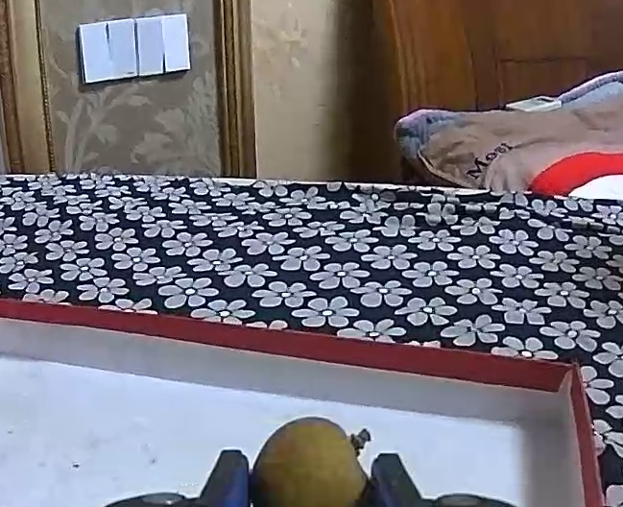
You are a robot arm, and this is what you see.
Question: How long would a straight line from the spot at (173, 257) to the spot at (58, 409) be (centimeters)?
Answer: 21 centimeters

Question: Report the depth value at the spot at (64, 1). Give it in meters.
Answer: 0.97 meters

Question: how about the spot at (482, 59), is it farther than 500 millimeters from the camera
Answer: yes

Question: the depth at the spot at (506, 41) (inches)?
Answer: 54 inches

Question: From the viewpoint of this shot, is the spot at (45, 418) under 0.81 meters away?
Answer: yes

